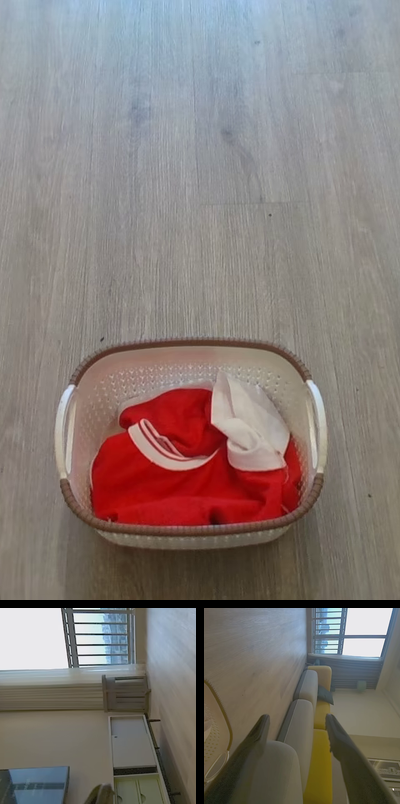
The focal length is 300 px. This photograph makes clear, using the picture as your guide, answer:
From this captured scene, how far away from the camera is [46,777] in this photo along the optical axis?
266.5 cm

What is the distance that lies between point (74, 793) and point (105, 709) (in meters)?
1.64

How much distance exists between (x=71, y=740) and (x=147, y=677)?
1244 mm

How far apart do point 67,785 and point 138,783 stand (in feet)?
2.57

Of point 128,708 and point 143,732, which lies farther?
point 128,708

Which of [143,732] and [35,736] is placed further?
[35,736]

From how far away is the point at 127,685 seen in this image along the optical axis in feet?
12.99

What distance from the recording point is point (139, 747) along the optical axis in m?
2.39

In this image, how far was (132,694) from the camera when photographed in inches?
156.54

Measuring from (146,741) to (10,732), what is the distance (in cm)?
202.1

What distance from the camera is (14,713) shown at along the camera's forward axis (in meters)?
4.48

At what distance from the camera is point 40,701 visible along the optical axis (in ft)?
14.22

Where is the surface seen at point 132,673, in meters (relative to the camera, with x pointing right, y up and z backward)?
(0.458, 0.413, -4.052)

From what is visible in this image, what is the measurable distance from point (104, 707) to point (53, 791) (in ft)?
5.95

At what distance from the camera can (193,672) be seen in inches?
68.72

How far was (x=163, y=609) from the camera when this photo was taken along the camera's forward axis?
265.4cm

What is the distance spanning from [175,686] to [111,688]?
1.75m

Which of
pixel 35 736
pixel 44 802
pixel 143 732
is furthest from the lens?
pixel 35 736

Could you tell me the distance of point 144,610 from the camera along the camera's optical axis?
3.86m

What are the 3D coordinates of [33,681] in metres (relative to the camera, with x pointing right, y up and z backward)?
(-0.811, 0.297, -4.301)

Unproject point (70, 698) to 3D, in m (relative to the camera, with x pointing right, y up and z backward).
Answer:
(-0.342, 0.078, -4.214)

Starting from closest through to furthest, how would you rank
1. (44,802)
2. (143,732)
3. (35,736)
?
(44,802)
(143,732)
(35,736)
